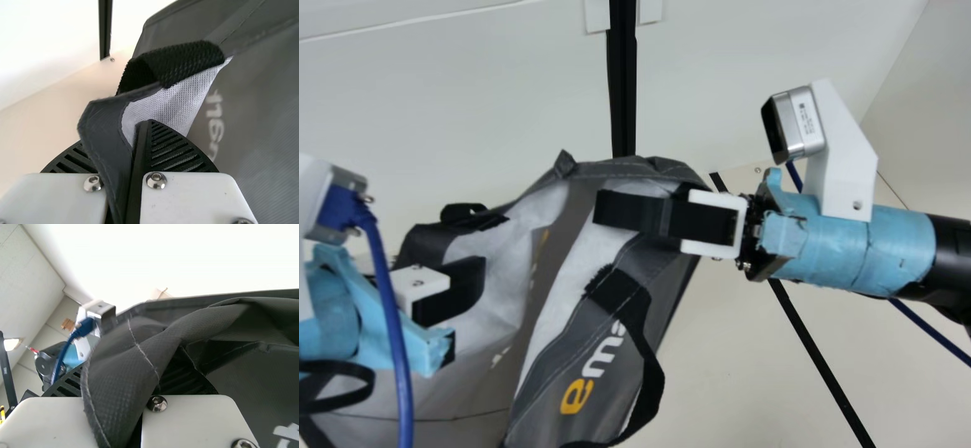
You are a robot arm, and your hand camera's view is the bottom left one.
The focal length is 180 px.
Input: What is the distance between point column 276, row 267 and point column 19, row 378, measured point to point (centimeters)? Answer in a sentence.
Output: The distance is about 435 cm.
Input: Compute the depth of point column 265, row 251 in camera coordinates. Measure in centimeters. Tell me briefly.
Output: Depth: 49 cm.
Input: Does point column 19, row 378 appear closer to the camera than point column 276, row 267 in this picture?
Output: no
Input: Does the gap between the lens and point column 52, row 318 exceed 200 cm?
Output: yes
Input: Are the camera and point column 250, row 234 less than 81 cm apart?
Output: yes
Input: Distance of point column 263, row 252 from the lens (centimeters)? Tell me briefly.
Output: Looks like 50 cm.
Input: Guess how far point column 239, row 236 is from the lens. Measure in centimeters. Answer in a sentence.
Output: It's about 51 cm away.
